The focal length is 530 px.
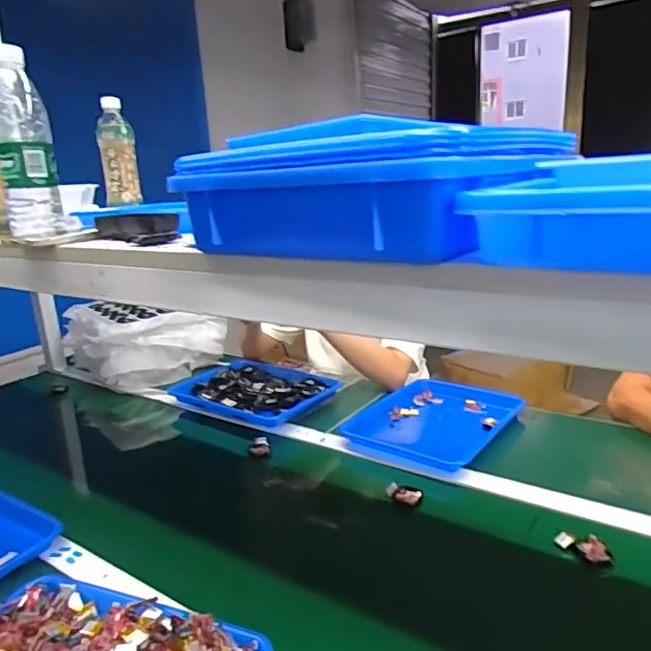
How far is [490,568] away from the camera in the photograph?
2.258ft

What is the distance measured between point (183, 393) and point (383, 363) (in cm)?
42.3

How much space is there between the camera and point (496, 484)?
2.684 ft

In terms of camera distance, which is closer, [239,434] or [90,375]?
[239,434]

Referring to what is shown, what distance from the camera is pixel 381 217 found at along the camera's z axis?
1.075ft

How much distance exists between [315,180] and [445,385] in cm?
88.8

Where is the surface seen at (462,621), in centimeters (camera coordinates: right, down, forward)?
(17.5, 37.8, 67.9)

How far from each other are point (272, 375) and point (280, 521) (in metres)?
0.59

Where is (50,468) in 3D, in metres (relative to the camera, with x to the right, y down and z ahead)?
(-0.757, 0.393, 1.464)

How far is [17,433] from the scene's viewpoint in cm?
136.9

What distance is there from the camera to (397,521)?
759 mm

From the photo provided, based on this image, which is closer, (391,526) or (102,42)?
(391,526)

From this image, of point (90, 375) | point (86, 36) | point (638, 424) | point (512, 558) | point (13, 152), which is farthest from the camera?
point (86, 36)

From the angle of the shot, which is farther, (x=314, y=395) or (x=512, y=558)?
(x=314, y=395)

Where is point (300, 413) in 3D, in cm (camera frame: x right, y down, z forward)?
(-4.8, 17.1, 102.9)

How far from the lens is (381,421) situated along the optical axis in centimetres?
100.9

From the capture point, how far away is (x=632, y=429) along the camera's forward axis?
92.4 centimetres

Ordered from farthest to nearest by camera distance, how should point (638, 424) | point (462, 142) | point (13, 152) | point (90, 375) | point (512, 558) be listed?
1. point (90, 375)
2. point (638, 424)
3. point (512, 558)
4. point (13, 152)
5. point (462, 142)

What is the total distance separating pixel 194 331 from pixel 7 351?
2.966ft

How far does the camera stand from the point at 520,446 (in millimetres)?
1007

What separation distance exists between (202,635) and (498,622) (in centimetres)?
37.3

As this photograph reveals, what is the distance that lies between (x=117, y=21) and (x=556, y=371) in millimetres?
2150

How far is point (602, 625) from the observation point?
24.87 inches
